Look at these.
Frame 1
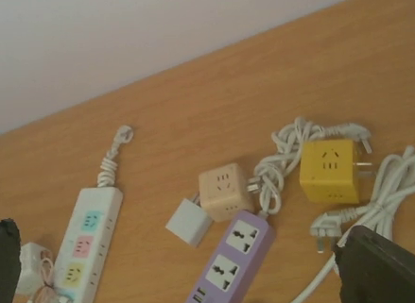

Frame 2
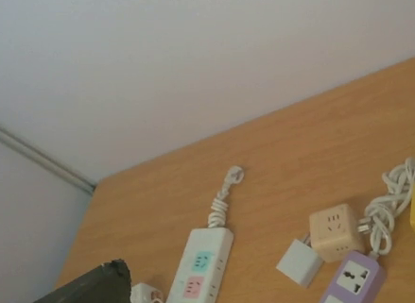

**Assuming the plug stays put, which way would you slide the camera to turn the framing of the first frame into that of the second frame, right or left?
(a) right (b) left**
(b)

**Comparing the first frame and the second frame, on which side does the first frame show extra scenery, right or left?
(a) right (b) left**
(a)

